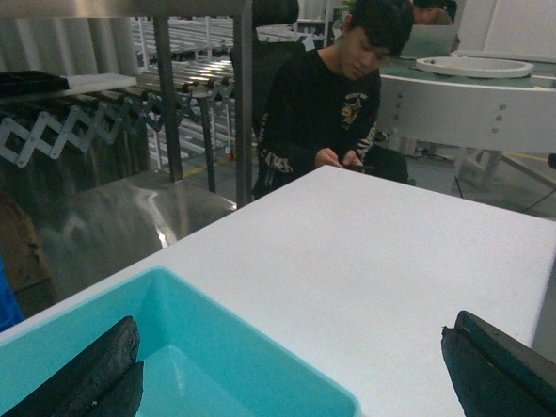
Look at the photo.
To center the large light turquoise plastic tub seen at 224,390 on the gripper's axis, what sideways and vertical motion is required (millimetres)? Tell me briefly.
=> Shift 45 mm left and 244 mm down.
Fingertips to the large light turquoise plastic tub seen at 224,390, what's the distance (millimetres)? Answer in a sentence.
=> The gap between the jaw tips and the large light turquoise plastic tub seen at 224,390 is about 298 mm.
